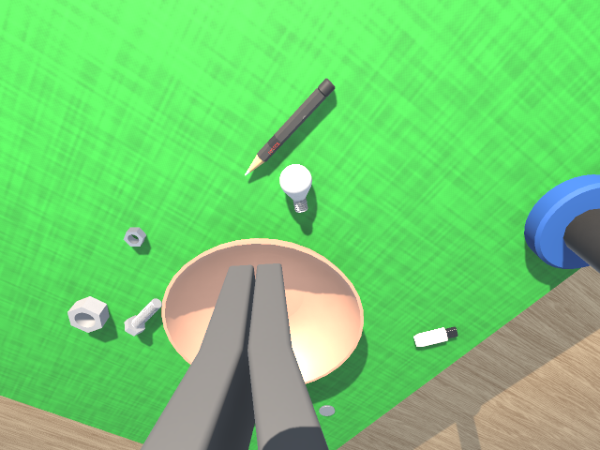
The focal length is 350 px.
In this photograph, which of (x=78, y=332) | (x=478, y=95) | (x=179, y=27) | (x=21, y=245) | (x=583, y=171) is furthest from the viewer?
(x=78, y=332)

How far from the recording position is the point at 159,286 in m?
0.365

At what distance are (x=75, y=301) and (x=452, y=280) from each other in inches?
15.81

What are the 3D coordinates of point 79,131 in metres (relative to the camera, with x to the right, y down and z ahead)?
(-0.181, -0.077, 0.286)

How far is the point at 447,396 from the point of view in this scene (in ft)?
6.292

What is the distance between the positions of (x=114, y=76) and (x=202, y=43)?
0.074 m

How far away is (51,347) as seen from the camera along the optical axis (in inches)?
16.13

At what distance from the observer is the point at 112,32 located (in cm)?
25.1

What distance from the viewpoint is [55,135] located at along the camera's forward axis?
0.943 ft

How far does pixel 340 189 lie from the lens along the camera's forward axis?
1.023 ft

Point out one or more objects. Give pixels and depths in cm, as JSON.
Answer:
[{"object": "nut", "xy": [131, 239], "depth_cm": 33.2}, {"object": "USB stick", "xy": [435, 337], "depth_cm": 39.1}, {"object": "bolt", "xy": [139, 320], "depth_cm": 37.0}, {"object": "pencil", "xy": [292, 124], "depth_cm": 27.4}, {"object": "coin", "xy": [326, 411], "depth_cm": 46.7}, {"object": "bowl", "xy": [308, 293], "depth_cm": 36.5}]

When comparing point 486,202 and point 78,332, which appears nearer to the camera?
point 486,202

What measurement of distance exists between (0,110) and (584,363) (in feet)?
7.917

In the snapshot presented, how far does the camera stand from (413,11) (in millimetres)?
245

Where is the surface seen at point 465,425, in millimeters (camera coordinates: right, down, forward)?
(975, 1180, 2051)

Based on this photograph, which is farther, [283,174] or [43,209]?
[43,209]

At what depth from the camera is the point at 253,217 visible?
0.326 m

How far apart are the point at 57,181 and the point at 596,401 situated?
2.690 meters
